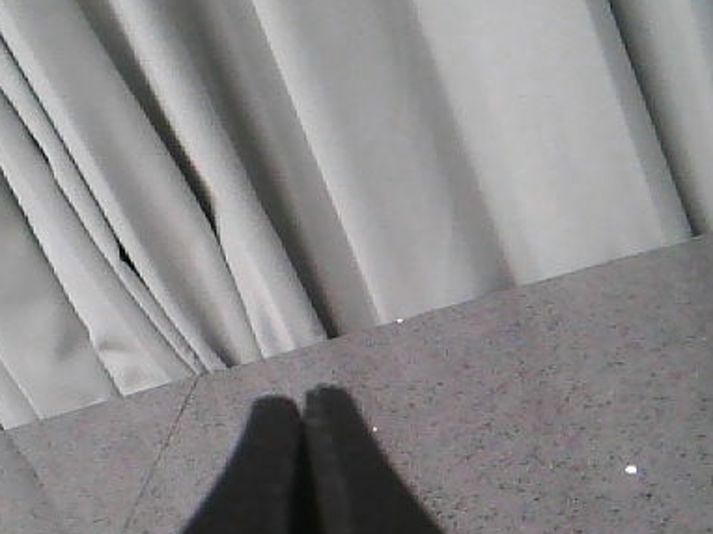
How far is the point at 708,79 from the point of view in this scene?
2.148ft

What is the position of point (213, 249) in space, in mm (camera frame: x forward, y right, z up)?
(762, -120, 15)

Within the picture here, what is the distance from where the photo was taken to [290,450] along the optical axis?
9.7 cm

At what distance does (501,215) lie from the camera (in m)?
0.728

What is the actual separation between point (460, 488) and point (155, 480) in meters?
0.244

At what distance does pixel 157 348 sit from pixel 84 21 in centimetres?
28.1

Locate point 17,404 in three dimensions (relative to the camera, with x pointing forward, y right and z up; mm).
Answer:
(835, -310, -125)

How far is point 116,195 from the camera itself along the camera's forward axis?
72.0 centimetres

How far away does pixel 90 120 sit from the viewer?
0.701 m

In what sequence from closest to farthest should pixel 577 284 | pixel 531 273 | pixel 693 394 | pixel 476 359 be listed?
1. pixel 693 394
2. pixel 476 359
3. pixel 577 284
4. pixel 531 273

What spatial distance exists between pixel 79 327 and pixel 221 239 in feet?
0.541

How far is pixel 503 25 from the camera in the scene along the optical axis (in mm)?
653

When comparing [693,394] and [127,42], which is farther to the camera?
[127,42]

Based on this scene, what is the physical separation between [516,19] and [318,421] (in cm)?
58.8

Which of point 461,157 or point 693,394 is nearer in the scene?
point 693,394

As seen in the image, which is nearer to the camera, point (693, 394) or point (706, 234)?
point (693, 394)

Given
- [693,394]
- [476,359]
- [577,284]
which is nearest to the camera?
[693,394]

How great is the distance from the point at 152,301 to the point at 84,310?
0.066 m

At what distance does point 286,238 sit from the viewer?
2.479 ft

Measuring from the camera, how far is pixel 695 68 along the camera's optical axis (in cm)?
65.2

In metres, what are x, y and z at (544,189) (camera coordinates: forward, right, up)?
(0.706, 0.143, 0.060)

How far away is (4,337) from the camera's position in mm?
794

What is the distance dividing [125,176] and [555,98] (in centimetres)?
33.7
